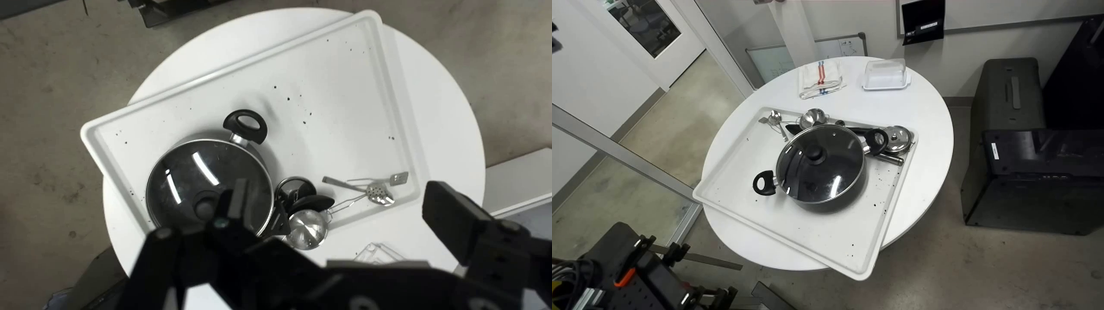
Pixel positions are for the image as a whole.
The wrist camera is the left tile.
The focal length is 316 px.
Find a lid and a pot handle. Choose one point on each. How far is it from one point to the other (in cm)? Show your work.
Lid: pixel (189, 181), depth ≈ 64.9 cm
Pot handle: pixel (232, 122), depth ≈ 58.1 cm
Difference across the image ≈ 14.9 cm
Depth difference = 64.9 − 58.1 = 6.8 cm
Distance = √(difference across the image² + depth difference²) = √(14.9² + 6.8²) = 16.4 cm
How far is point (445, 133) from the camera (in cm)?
69.6
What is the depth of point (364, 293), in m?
0.077
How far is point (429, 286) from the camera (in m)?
0.089
